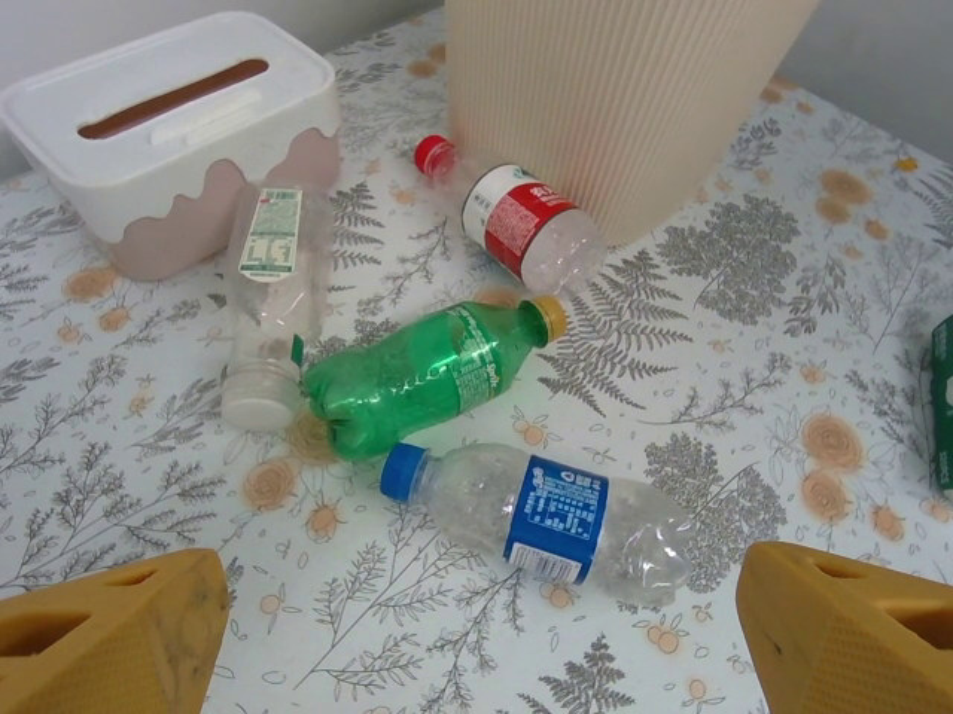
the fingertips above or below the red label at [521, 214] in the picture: below
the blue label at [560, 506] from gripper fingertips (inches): 7.7
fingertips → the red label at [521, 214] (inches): 12.4
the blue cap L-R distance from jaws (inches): 1.5 to the left
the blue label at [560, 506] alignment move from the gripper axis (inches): 1.6 to the right, 4.4 down
